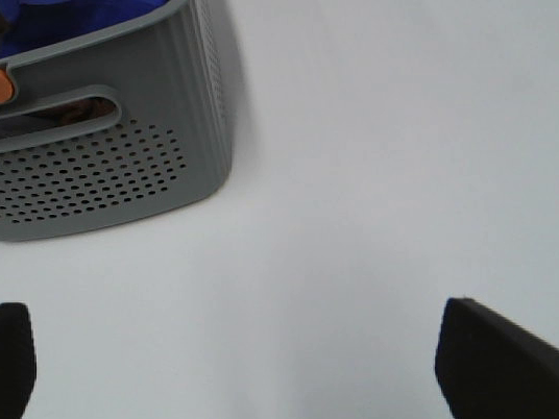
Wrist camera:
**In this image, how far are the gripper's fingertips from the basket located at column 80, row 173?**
Approximately 28.2 centimetres

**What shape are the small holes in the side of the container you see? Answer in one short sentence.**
The small holes are rounded.

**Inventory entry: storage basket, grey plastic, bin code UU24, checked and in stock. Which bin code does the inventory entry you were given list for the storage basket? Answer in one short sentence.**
The bin code is UU24.

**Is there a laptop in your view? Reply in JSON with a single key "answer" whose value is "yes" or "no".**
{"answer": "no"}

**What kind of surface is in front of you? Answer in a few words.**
A plain, pale, smooth surface

